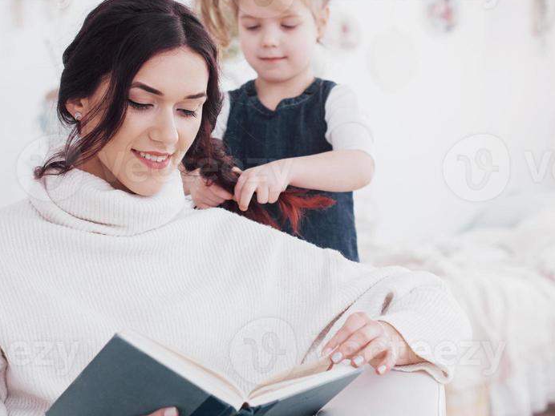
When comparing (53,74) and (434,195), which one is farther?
(434,195)

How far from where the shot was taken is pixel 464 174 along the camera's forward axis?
3865 mm

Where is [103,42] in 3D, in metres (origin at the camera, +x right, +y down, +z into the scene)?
(-0.23, -0.21, 1.31)

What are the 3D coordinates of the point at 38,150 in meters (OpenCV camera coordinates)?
(-0.63, -0.15, 2.69)

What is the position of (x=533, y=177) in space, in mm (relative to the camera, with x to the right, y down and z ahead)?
(1045, -124, 4045)

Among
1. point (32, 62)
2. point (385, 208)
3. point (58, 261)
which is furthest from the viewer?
point (385, 208)

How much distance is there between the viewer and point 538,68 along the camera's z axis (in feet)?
13.2

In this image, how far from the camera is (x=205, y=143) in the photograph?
1.51 meters

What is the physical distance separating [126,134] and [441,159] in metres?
2.60

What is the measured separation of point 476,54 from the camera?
153 inches

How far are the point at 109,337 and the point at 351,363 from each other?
0.31m

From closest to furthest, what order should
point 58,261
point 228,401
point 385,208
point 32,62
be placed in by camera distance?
point 228,401
point 58,261
point 32,62
point 385,208

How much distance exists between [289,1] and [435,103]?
7.20 ft

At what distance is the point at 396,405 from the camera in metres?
1.22

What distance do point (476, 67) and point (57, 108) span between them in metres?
2.78

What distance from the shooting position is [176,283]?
1335mm

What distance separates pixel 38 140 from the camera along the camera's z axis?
109 inches

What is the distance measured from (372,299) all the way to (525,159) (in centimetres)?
282

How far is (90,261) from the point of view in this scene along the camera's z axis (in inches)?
51.5

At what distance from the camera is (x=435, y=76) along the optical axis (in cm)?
378

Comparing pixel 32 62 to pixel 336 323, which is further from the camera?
pixel 32 62

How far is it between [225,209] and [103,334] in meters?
0.34

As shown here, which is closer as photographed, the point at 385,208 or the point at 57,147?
the point at 57,147
